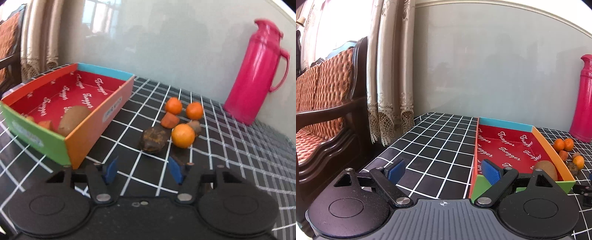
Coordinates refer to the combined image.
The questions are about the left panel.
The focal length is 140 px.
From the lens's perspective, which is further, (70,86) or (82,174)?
(70,86)

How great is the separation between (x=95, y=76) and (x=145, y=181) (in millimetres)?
284

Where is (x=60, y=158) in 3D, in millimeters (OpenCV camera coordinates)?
(-97, 39, 135)

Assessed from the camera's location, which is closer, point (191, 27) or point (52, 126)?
point (52, 126)

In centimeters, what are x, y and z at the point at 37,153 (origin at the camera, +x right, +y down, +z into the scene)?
(-15.2, 4.0, 14.7)

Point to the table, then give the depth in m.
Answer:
(231, 147), 0.259 m

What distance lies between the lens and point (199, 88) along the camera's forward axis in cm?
48.2

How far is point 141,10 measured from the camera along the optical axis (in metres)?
0.38

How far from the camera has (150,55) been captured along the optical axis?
0.47 m

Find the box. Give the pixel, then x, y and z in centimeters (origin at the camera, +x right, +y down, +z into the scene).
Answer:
[96, 118], at (-6.1, -0.9, 16.7)

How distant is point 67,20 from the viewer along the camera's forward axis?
0.43m

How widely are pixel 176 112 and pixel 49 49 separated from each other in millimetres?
626

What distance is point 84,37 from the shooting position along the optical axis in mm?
475

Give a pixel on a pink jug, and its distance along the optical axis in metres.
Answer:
(257, 74), 0.296 metres

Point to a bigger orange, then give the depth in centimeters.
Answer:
(183, 135), 20.5 centimeters

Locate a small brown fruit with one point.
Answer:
(196,126)

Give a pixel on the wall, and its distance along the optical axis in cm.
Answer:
(166, 45), 43.3 cm

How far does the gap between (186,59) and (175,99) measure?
9.80 inches

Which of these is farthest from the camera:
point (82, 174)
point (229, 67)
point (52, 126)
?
point (229, 67)

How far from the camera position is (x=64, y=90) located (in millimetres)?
292

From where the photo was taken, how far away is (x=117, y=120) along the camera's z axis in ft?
0.82

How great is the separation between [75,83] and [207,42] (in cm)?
45.1

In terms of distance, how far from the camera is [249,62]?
308 mm
